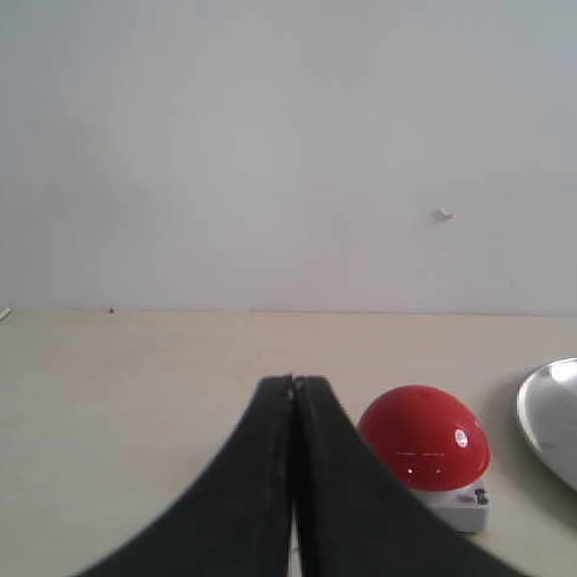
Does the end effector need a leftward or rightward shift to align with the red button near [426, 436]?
The answer is right.
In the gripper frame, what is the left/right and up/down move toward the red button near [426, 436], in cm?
Move 8.9 centimeters right and 17.6 centimeters down.
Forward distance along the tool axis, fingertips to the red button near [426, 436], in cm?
Roughly 22.9 centimeters ahead of the tips.
